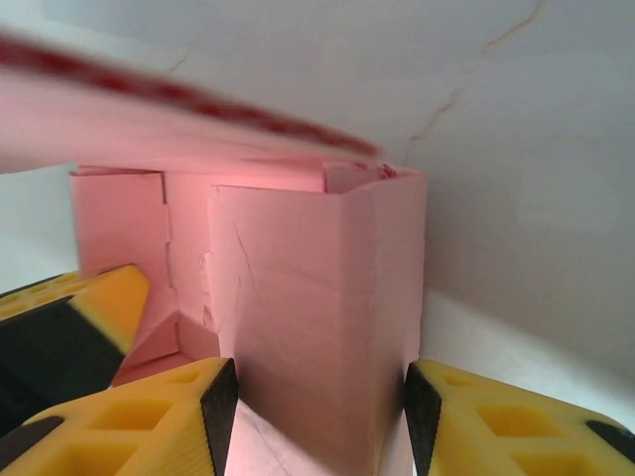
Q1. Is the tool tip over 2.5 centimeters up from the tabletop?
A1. Yep.

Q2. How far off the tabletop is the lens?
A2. It's 10.6 centimeters up.

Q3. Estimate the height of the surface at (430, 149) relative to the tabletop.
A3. It's 0.0 centimeters up.

